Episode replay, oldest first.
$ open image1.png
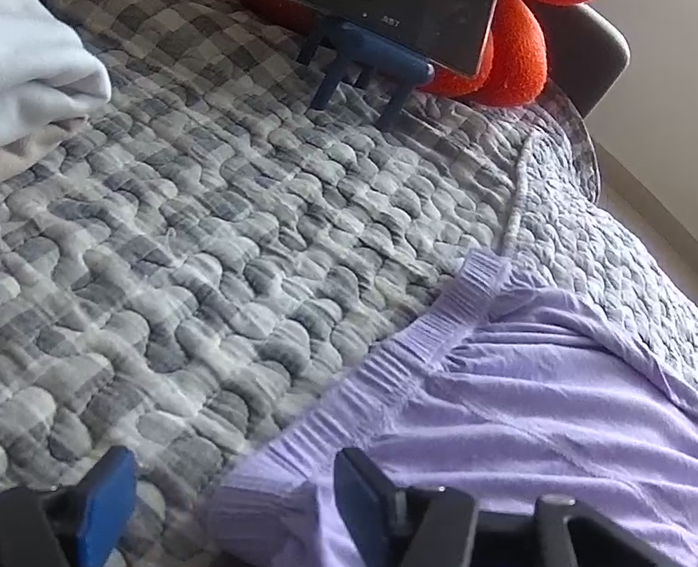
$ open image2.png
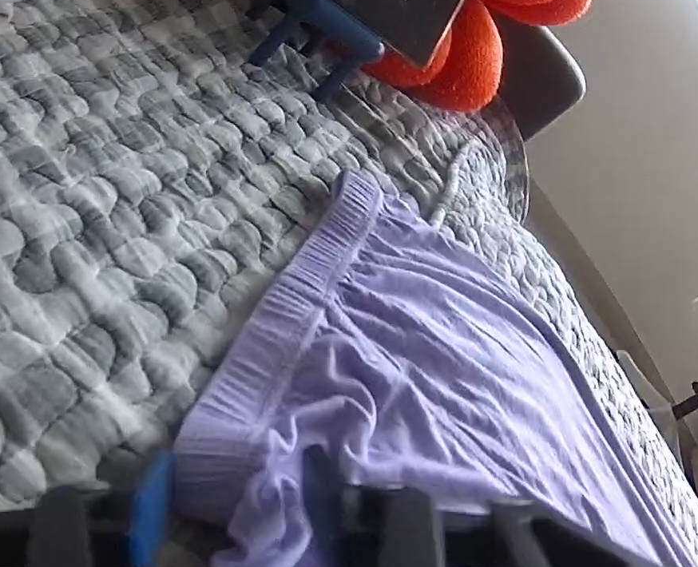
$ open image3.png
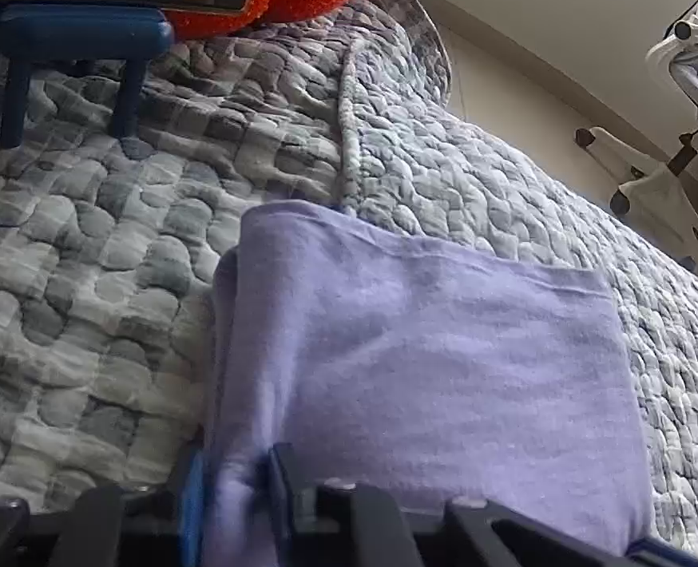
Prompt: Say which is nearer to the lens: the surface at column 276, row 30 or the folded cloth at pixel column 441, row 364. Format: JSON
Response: {"estimate": "folded cloth at pixel column 441, row 364"}

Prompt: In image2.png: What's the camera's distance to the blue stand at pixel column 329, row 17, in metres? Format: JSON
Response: {"estimate_m": 0.331}

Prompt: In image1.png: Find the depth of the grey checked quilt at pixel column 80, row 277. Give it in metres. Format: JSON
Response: {"estimate_m": 0.207}

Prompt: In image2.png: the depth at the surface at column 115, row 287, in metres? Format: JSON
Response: {"estimate_m": 0.189}

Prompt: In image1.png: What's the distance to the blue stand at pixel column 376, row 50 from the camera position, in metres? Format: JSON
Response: {"estimate_m": 0.353}

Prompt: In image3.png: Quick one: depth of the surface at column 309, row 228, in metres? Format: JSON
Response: {"estimate_m": 0.202}

